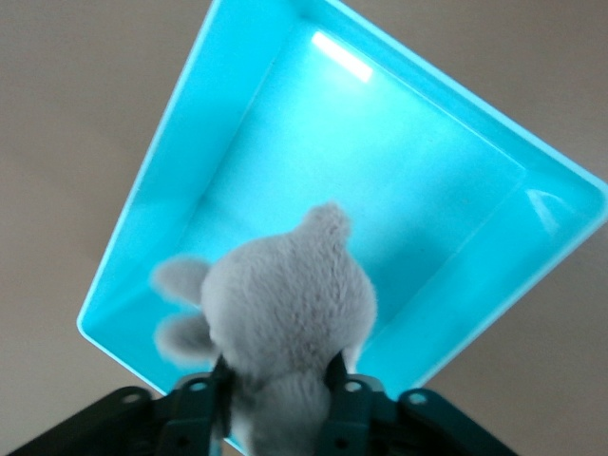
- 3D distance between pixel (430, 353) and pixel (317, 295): 16.4 cm
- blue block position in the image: blue block not visible
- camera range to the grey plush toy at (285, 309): 13.0 cm
